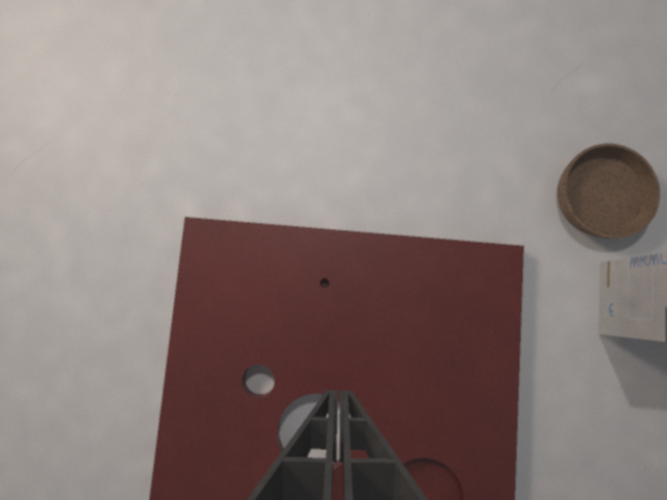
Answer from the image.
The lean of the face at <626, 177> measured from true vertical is 90 deg.
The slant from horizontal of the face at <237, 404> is 0 deg.
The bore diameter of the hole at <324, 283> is 0.5 cm.
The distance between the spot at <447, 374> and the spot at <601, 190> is 12.9 cm.
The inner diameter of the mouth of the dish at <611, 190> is 4.7 cm.
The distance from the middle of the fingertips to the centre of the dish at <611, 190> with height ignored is 16.8 cm.
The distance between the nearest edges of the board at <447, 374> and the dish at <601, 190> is 2.9 cm.
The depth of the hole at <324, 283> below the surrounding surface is 0.5 cm.
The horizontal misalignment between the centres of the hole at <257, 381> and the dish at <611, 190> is 20.4 cm.
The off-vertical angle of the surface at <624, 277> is 0 deg.
